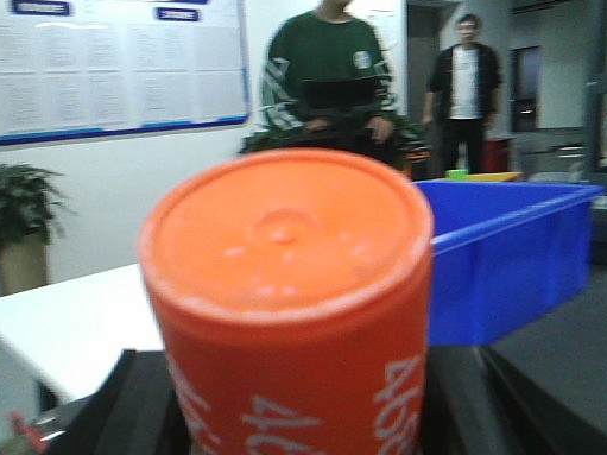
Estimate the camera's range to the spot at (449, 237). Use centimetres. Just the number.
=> 65
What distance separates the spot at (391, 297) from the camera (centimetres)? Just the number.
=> 8
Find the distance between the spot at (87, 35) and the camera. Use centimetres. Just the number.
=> 342
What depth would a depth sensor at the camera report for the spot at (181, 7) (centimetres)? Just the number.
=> 377
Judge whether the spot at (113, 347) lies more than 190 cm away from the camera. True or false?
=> False.
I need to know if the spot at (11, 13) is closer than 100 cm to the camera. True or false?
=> False.
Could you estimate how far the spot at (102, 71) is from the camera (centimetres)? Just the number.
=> 352
